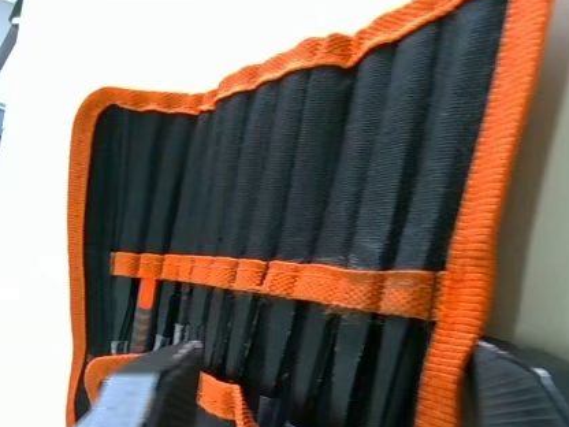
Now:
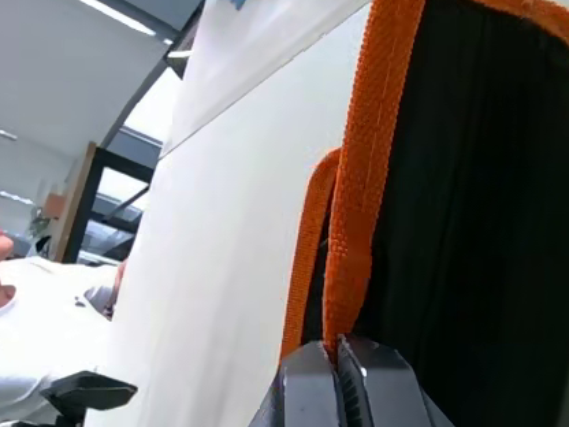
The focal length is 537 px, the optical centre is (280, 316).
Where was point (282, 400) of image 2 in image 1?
on the gripper
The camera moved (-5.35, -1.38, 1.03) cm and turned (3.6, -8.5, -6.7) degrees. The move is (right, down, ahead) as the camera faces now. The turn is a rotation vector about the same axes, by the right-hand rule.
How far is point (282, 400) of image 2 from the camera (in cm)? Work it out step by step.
Same point in image 1: it moves with the camera, so can't triangulate
Estimated depth ≈ 7.2 cm
